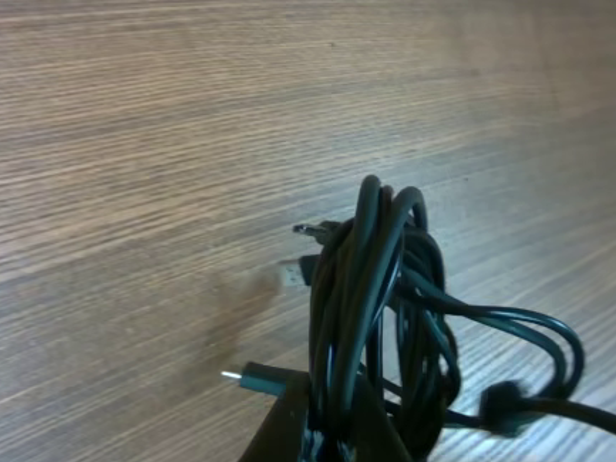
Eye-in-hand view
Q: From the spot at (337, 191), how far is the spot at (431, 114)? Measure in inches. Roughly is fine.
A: around 4 inches
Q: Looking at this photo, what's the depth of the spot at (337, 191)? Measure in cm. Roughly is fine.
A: around 27 centimeters
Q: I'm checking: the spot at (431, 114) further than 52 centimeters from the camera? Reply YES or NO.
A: NO
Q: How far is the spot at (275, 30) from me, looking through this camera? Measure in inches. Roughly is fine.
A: around 11 inches
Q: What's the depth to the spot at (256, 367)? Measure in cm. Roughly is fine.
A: around 23 centimeters
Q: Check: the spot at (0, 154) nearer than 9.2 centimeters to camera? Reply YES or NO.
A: NO
